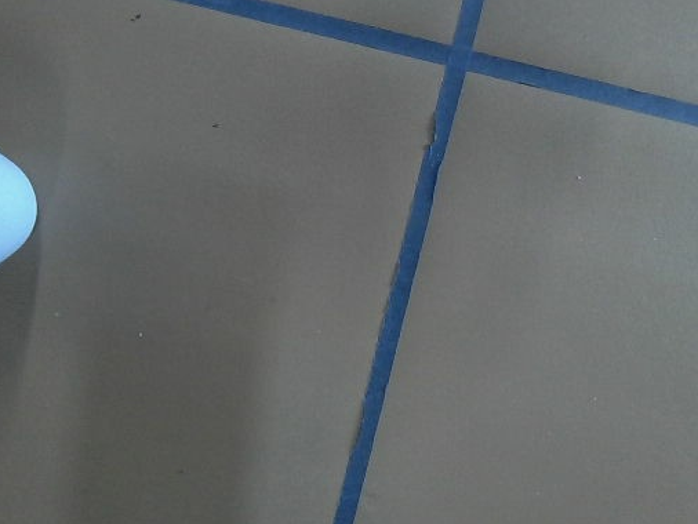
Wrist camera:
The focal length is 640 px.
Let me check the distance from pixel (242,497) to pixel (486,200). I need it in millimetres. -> 197
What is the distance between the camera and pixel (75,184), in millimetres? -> 318
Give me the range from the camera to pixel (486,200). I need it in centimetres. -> 32.0
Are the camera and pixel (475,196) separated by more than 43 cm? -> No.
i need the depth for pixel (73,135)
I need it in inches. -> 12.4
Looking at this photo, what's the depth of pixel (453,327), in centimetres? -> 32.6
